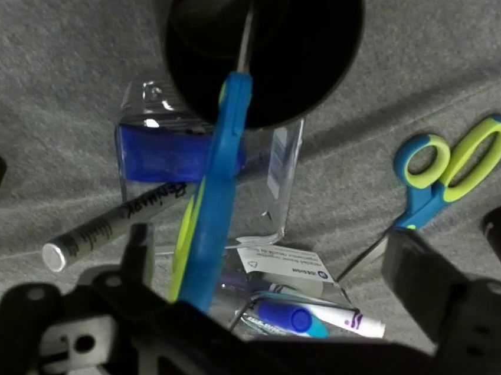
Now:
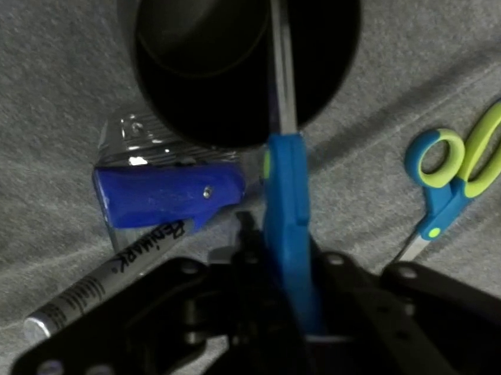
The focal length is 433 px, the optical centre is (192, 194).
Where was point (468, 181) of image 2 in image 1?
[448, 186]
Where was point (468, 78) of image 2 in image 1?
[465, 92]
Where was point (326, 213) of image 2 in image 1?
[314, 197]
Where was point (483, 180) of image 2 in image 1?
[462, 187]
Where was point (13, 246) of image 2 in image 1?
[28, 184]
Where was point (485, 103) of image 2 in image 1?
[477, 117]
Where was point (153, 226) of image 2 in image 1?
[159, 184]
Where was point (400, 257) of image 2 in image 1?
[374, 248]
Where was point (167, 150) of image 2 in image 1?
[179, 117]
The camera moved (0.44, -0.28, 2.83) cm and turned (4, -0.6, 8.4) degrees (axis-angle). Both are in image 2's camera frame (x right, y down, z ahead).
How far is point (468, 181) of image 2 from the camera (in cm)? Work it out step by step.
In image 1: (448, 186)
Lens distortion: small
With the camera's turn undone = (448, 186) rotated by (-4, 0.6, -8.4) degrees = (452, 178)
Parallax in x = 452 - 468 = -16 px
Pixels from centre = 452 - 192 = 260 px
Depth = (focal length · move right - pixels from centre · move ahead) / parallax = (433 · 0.44 - 260 · 2.83) / (-16) = (190.52 - 735.8) / (-16) = -545.28 / (-16) = 34.1 cm
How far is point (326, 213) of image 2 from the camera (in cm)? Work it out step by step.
In image 1: (314, 197)
Lens distortion: small
With the camera's turn undone = (314, 197) rotated by (-4, 0.6, -8.4) degrees = (320, 209)
Parallax in x = 320 - 326 = -6 px, too small to triangulate
Depth ≈ 34.0 cm
